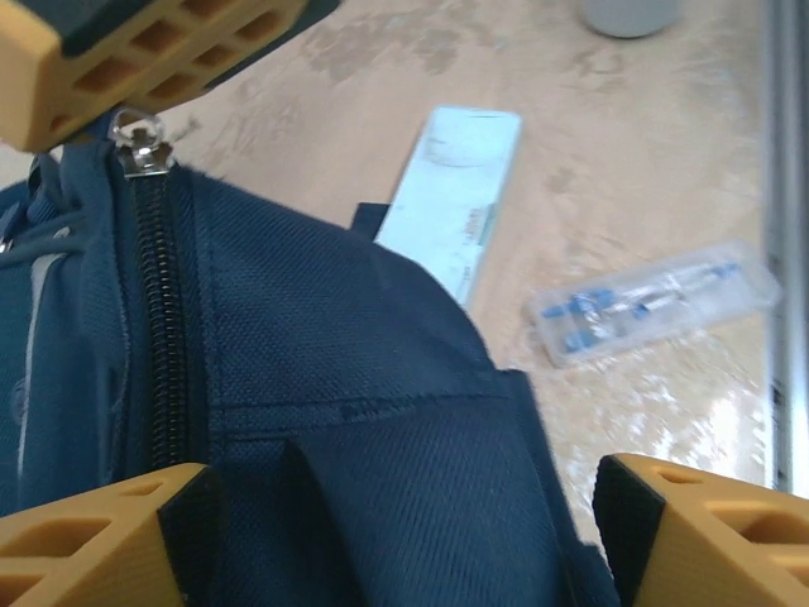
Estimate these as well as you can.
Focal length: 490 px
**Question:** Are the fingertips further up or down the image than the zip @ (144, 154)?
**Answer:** down

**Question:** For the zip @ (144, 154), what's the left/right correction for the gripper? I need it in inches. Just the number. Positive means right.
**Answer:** -2.2

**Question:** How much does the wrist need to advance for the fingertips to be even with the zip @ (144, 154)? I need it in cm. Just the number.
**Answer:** 4.1

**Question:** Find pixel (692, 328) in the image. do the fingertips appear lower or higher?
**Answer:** lower

